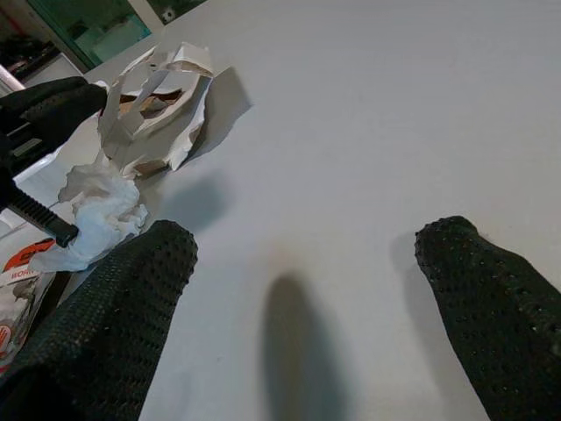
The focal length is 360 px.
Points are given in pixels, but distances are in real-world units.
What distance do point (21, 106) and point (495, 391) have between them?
22.9cm

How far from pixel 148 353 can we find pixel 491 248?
0.074 metres

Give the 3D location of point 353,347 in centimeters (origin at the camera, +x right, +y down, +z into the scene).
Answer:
(2.2, 4.2, 10.5)

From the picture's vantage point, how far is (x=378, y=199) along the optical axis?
0.457 feet

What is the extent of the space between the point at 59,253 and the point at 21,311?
3.8 centimetres

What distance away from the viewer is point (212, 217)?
192 millimetres

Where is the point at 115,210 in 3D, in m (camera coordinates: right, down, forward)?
(-0.098, 0.002, 0.210)

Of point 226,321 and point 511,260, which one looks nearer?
point 511,260

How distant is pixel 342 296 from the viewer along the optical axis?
0.119 meters

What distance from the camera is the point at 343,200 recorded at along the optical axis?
0.148 m

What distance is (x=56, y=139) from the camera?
0.640 feet

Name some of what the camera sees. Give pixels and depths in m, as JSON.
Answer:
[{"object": "crumpled tissue", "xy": [101, 216], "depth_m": 0.204}, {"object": "red-printed wrapper", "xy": [18, 280], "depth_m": 0.224}]

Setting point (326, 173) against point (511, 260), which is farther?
point (326, 173)

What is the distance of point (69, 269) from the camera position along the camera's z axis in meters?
0.215

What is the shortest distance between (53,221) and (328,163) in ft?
0.503

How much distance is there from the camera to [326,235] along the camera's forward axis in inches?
5.50

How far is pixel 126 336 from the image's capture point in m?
0.065

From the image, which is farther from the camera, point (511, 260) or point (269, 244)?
point (269, 244)
